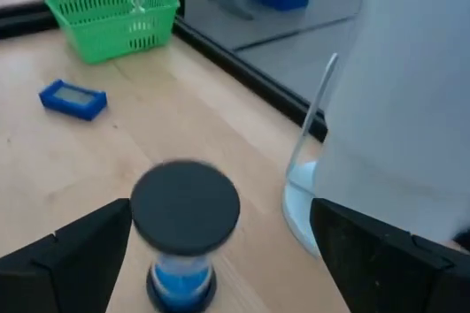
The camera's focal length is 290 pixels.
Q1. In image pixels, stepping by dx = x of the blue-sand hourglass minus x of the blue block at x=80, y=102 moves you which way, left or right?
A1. right

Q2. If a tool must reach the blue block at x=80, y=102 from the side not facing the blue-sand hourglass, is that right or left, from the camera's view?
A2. left

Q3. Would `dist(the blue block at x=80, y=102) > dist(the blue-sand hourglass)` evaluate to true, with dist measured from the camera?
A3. yes

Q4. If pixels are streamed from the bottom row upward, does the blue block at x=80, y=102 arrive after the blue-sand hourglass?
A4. yes

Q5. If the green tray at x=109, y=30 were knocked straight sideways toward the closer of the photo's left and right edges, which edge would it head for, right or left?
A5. left

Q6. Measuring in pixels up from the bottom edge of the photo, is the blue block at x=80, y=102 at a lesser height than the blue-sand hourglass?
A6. no

